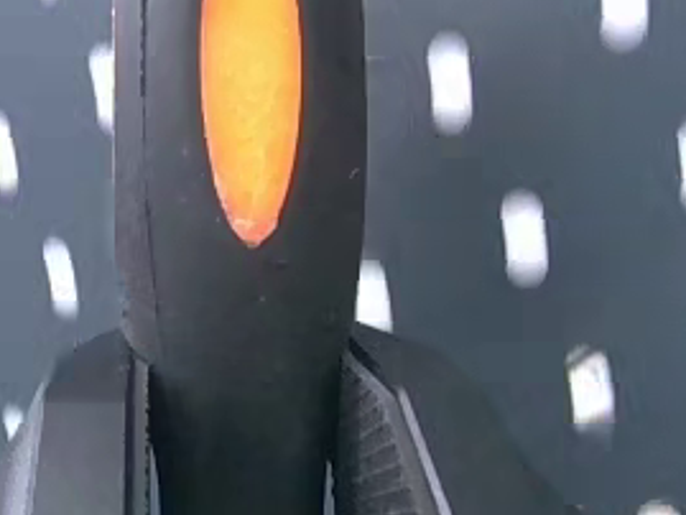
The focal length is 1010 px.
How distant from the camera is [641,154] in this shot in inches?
5.23

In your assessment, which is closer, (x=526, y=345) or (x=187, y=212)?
(x=187, y=212)

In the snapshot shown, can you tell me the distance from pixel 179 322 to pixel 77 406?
1.1 centimetres

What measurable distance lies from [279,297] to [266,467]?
1.4 cm

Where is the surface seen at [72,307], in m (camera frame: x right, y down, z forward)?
(-0.041, 0.008, 0.150)

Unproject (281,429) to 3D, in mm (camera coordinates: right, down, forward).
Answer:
(-5, 14, 83)

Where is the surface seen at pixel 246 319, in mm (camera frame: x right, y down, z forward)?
(-8, 5, 81)

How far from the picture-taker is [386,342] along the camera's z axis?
0.09 metres

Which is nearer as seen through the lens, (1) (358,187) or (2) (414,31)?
(1) (358,187)

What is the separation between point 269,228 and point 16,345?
0.09 metres

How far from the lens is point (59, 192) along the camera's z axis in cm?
14.7

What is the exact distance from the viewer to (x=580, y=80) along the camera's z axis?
0.435 feet

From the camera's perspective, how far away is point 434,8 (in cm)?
13.5

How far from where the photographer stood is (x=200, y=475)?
82 mm

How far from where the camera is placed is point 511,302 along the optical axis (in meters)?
0.14

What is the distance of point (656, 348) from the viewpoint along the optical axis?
5.36 inches

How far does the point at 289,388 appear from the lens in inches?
3.27

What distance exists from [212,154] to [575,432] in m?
0.08

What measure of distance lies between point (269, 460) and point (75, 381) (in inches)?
0.69

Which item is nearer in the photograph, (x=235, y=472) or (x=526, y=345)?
(x=235, y=472)

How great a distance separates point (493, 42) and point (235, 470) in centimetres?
7.4
